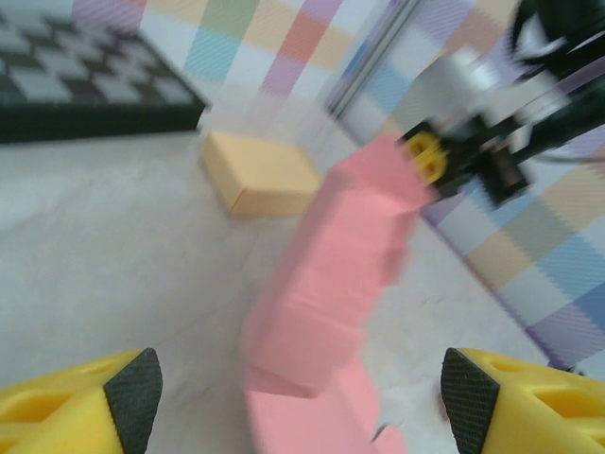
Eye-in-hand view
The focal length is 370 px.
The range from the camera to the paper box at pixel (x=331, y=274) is 6.9 inches.
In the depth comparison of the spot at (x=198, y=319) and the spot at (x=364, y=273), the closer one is the spot at (x=364, y=273).
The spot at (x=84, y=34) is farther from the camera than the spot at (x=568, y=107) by 8.5 inches.
